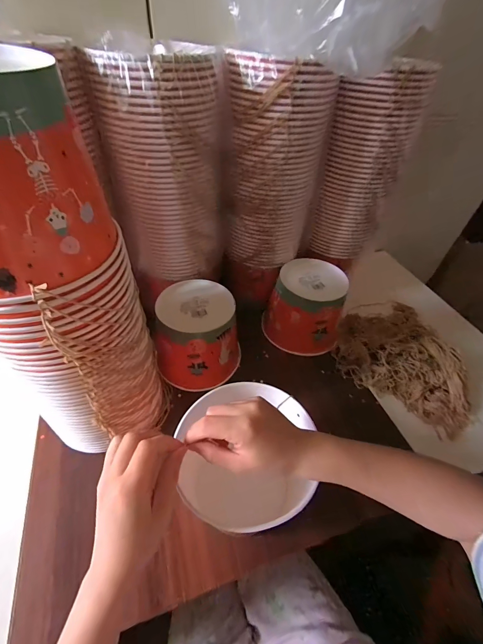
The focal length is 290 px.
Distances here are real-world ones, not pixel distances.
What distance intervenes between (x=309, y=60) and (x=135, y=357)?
1.379 feet

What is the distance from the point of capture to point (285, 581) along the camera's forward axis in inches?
19.93

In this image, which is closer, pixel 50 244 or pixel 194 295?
pixel 50 244

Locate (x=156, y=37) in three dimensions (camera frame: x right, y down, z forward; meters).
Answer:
(-0.123, -0.412, 0.424)

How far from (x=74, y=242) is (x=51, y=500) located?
14.43 inches

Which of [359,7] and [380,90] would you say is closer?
[359,7]

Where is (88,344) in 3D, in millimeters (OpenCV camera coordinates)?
(-150, 22, 289)

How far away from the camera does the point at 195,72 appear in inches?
13.12

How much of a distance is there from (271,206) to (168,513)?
43.6cm

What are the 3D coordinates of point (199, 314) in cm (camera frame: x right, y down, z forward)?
(-6.9, -1.2, 48.4)

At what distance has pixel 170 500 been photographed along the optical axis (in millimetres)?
261

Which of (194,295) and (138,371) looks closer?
(138,371)

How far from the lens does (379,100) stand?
0.42 m

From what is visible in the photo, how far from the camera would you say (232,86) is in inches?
15.31

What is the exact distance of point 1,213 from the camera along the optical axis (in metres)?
0.19

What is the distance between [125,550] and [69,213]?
10.20 inches

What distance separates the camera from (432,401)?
527 millimetres

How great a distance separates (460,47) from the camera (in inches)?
27.33

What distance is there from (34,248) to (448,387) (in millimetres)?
635

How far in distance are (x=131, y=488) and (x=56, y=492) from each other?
0.27m

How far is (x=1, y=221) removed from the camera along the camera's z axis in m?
0.20

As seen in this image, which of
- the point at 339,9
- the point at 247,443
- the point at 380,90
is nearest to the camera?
the point at 247,443

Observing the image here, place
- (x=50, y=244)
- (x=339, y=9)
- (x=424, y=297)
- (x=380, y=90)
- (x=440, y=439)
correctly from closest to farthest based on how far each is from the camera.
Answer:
1. (x=50, y=244)
2. (x=339, y=9)
3. (x=380, y=90)
4. (x=440, y=439)
5. (x=424, y=297)
